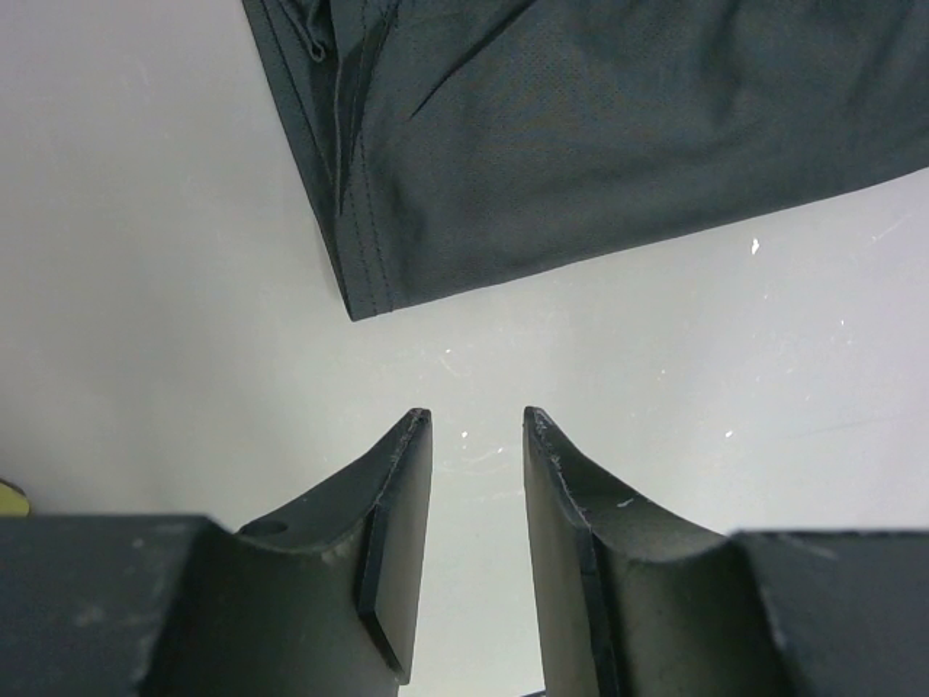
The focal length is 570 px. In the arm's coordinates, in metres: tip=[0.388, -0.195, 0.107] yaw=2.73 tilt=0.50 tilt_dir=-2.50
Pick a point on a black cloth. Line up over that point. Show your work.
Black cloth: at (482, 141)
Spot straight below the gripper: (419, 306)
Offset right in the image ≈ 0.024 m
Offset up in the image ≈ 0.063 m
Image right, in the arm's axes = (cos(yaw), sin(yaw)) = (cos(2.73), sin(2.73)) = (-0.916, 0.400)
Image up, in the arm's axes = (-sin(yaw), cos(yaw)) = (-0.400, -0.916)
Move = offset right × image right + offset up × image up = 0.024 × (-0.916, 0.400) + 0.063 × (-0.400, -0.916) = (-0.047, -0.048) m
Goal = tip + move = (0.388, -0.195) + (-0.047, -0.048) = (0.341, -0.243) m
Distance to move = √((-0.047)² + (-0.048)²) = 0.067 m
Lined up before the move (within 0.02 m)? 0.067 ≥ 0.02, so no
